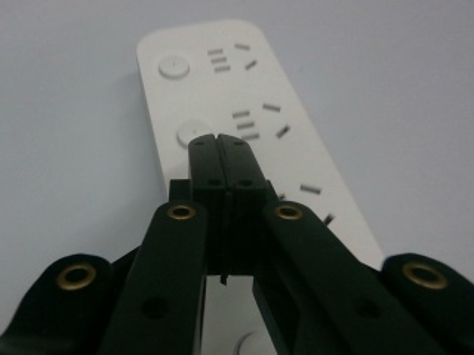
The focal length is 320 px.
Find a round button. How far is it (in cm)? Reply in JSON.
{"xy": [174, 64], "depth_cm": 15.6}
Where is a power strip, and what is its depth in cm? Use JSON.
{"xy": [218, 90], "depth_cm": 15.1}
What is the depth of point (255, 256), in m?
0.084
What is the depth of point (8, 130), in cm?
17.5
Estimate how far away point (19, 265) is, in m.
0.139
